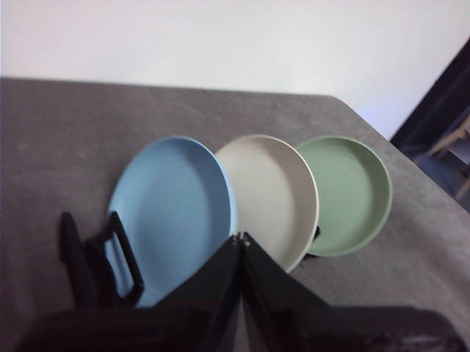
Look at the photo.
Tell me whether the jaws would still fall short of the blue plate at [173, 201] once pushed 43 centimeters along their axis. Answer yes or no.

no

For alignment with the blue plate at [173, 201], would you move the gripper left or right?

left

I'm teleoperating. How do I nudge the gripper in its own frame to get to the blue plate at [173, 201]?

left 8.1 centimeters, then down 9.7 centimeters, then forward 25.2 centimeters

